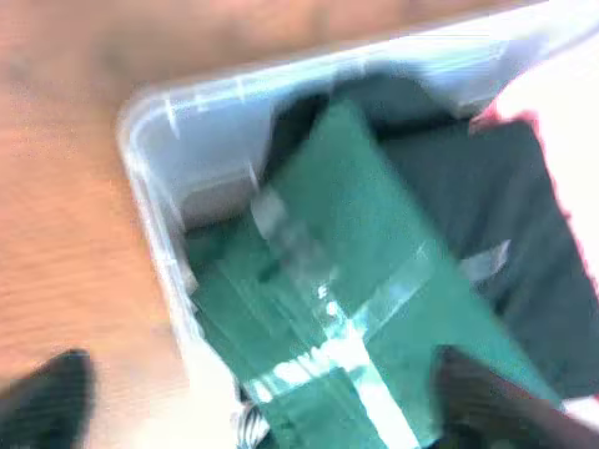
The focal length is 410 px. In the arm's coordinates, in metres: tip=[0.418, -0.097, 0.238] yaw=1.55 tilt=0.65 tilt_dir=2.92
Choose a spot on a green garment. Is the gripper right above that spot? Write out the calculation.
Green garment: pixel (322, 268)
Going straight down, the gripper lands at: (215, 330)
Offset right in the picture ≈ 0.055 m
Offset up in the picture ≈ 0.033 m
Picture right, in the arm's axes = (cos(yaw), sin(yaw)) = (cos(1.55), sin(1.55)) = (0.021, 1.000)
Picture up, in the arm's axes = (-sin(yaw), cos(yaw)) = (-1.000, 0.021)
Move = offset right * picture right + offset up * picture up = 0.055 * (0.021, 1.000) + 0.033 * (-1.000, 0.021) = (-0.032, 0.056) m
Target = tip + move = (0.418, -0.097) + (-0.032, 0.056) = (0.386, -0.041) m
Length of the move = sqrt((-0.032)^2 + 0.056^2) = 0.064 m
Lined up (within 0.02 m)? 0.064 >= 0.02, so no
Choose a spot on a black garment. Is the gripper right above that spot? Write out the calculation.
Black garment: pixel (476, 176)
Going straight down, the gripper lands at: (215, 330)
Offset right in the picture ≈ 0.146 m
Offset up in the picture ≈ 0.086 m
Picture right, in the arm's axes = (cos(yaw), sin(yaw)) = (cos(1.55), sin(1.55)) = (0.021, 1.000)
Picture up, in the arm's axes = (-sin(yaw), cos(yaw)) = (-1.000, 0.021)
Move = offset right * picture right + offset up * picture up = 0.146 * (0.021, 1.000) + 0.086 * (-1.000, 0.021) = (-0.083, 0.148) m
Target = tip + move = (0.418, -0.097) + (-0.083, 0.148) = (0.335, 0.051) m
Length of the move = sqrt((-0.083)^2 + 0.148^2) = 0.170 m
Lined up (within 0.02 m)? 0.170 >= 0.02, so no
